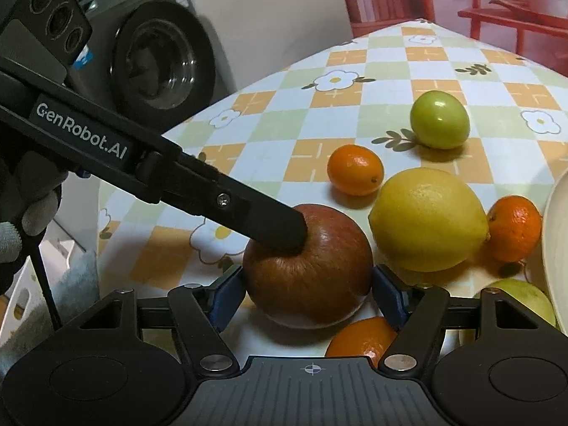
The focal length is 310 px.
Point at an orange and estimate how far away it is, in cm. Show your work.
Position in the image: (355, 168)
Endpoints: (347, 194), (363, 146)
Size in the image = √((363 − 347)² + (194 − 146)²) = 51 px
Real size ≈ 3.4 cm
Distance from the camera = focal length × real size ÷ size in the image = 310 × 3.4 ÷ 51 = 20.7 cm
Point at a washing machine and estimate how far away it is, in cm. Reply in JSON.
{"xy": [145, 64], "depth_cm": 100.3}
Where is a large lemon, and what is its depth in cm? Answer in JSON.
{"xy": [427, 219], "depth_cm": 13.9}
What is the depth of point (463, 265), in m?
0.16
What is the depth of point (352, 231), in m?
0.13
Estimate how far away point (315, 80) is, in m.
0.37
